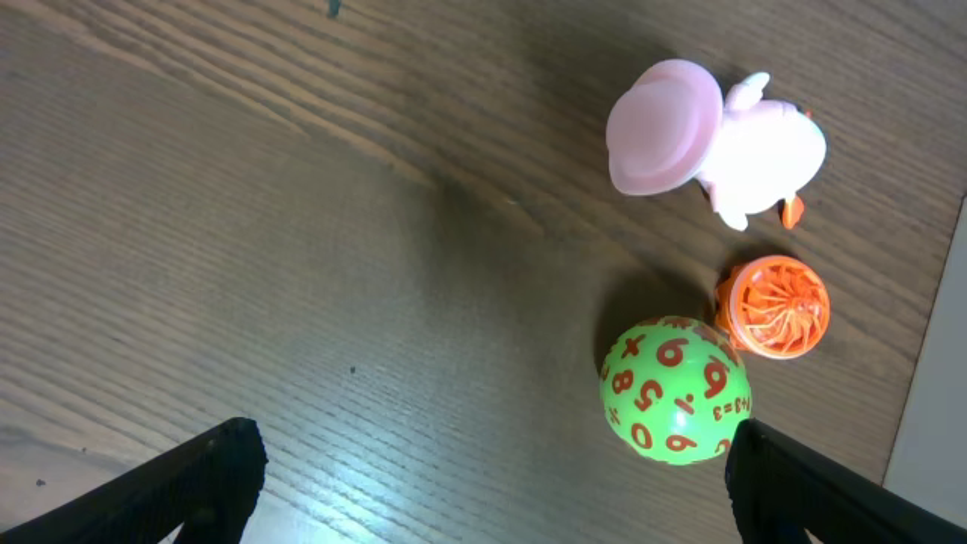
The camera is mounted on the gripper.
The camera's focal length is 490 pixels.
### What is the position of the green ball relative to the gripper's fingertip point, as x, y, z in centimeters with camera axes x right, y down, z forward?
7.8, 1.4, 10.3

